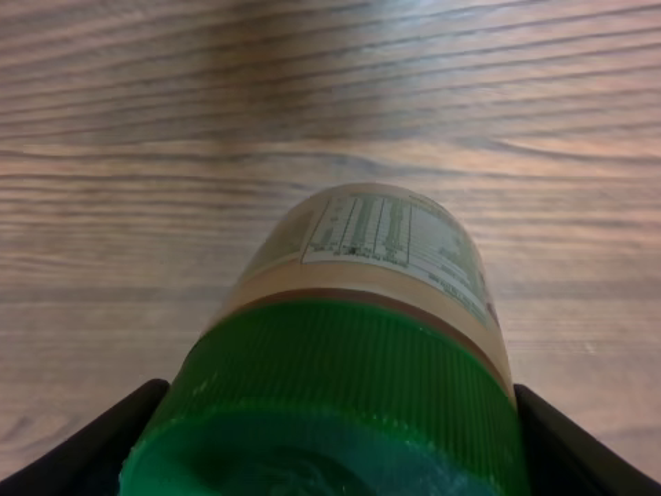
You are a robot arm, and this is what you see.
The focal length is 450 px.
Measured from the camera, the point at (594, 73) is 177 mm away.
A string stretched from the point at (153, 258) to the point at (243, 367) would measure 172 mm.
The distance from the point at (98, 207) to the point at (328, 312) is 176 mm.
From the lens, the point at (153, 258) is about 218 mm away.
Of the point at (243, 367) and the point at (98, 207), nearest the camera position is the point at (243, 367).
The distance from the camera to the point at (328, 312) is 68 mm.
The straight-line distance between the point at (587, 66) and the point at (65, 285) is 258 mm.
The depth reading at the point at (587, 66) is 176 mm.
